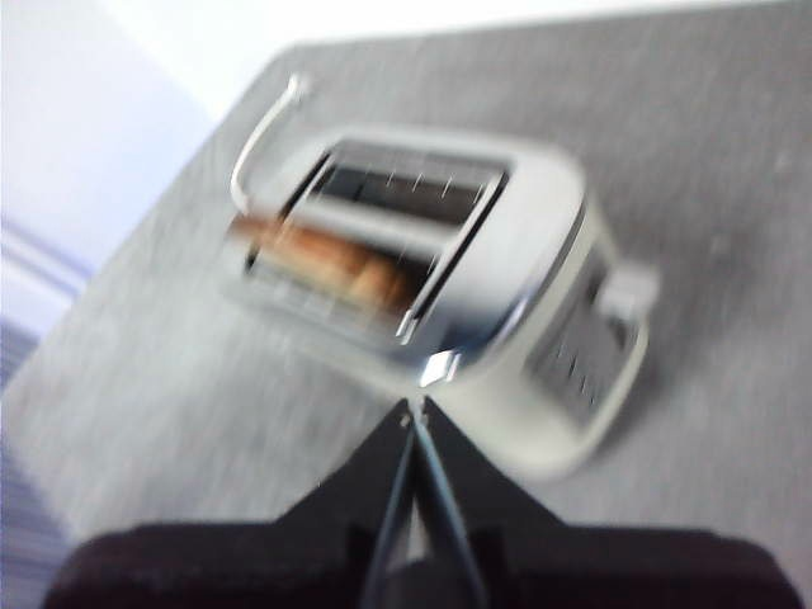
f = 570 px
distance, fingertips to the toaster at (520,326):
14.5 cm
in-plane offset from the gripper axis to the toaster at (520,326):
right by 4.7 cm, down by 3.2 cm
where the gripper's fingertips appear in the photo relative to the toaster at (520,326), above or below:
below
